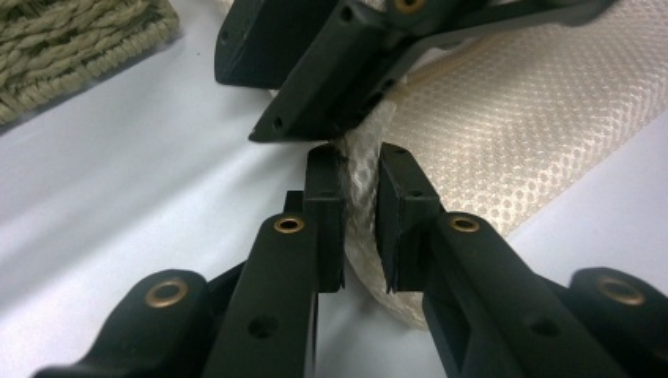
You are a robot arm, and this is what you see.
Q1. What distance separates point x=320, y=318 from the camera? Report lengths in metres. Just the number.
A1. 0.097

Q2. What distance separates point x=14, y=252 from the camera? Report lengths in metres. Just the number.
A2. 0.096

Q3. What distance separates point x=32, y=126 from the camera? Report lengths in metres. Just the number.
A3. 0.112

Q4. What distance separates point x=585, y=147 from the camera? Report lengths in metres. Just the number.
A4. 0.106

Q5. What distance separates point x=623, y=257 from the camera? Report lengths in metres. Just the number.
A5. 0.116

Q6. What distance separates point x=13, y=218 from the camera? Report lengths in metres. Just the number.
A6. 0.100

